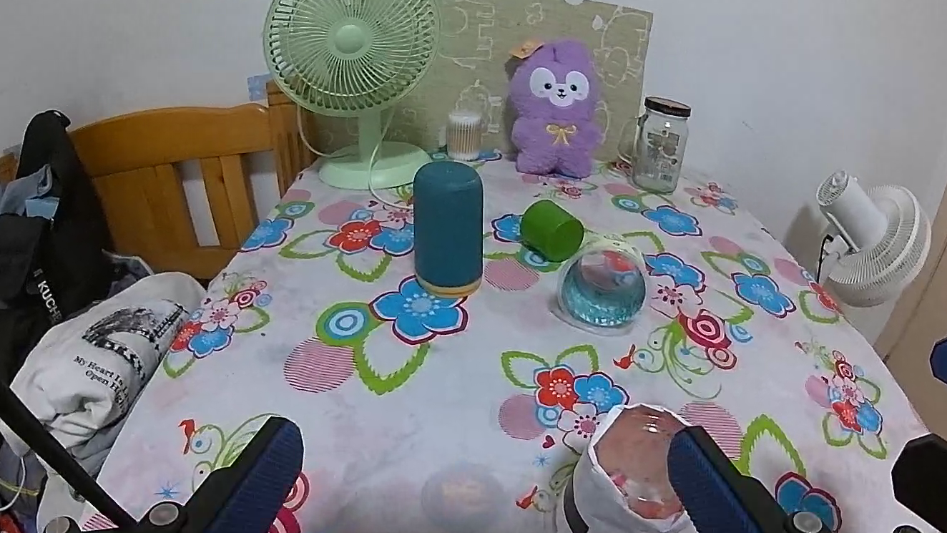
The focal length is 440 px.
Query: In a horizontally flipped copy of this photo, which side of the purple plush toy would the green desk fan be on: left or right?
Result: Right
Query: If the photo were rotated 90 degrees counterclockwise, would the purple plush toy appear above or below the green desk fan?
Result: Above
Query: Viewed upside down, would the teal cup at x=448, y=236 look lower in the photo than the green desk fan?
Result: No
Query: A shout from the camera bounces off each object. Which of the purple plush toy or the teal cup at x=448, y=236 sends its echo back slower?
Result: The purple plush toy
